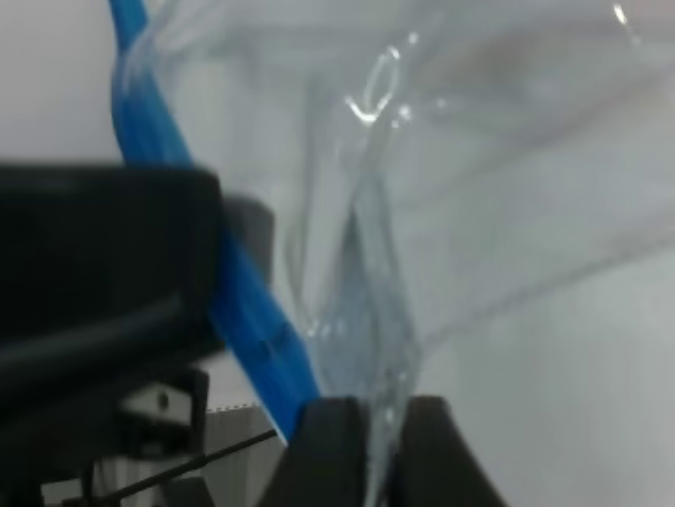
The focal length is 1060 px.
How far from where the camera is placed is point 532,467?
0.367 meters

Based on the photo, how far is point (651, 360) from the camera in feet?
0.997

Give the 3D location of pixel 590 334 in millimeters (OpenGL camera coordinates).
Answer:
(77, -25, -329)

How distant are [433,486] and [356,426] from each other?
0.015 metres

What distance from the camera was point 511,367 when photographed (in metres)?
0.373

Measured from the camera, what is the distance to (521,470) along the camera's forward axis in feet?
1.226

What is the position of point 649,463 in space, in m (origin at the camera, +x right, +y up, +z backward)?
(0.088, -0.059, -0.308)

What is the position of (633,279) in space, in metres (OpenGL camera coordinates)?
(0.084, -0.007, -0.305)

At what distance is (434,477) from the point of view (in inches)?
3.87

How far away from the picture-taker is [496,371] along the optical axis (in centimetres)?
38.2

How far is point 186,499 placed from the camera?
65.6 cm

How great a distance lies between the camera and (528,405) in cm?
36.4

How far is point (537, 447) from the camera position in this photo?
36.2 cm
